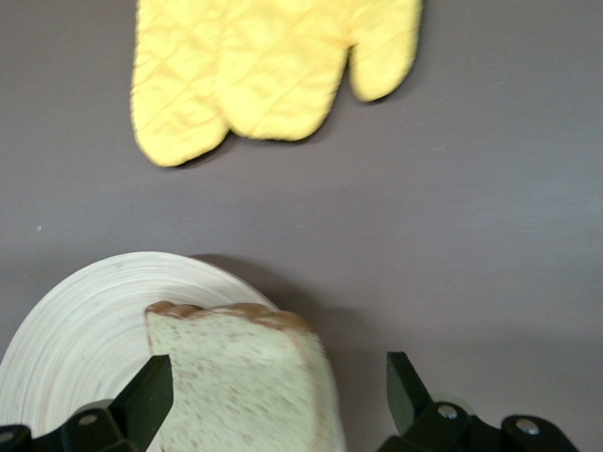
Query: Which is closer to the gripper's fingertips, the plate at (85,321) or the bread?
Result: The bread
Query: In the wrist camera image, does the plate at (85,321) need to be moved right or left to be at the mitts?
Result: Right
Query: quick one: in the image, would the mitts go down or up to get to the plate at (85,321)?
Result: Down
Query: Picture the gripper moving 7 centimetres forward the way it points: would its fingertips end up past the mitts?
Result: No
